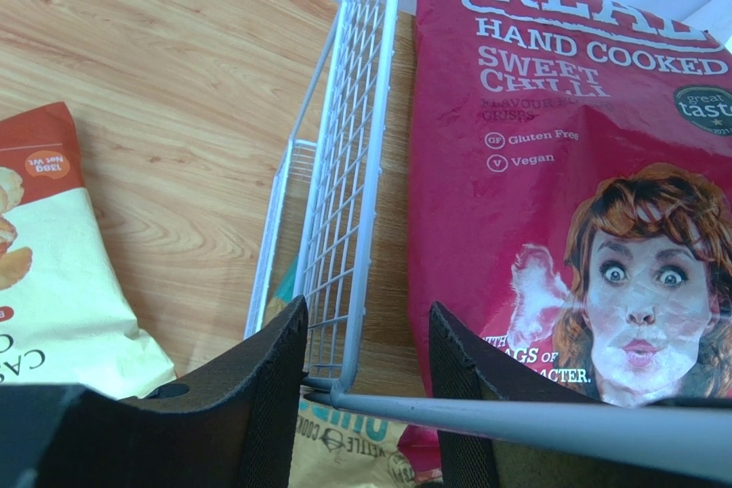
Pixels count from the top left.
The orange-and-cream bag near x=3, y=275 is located 267 mm from the end effector's fingertips.
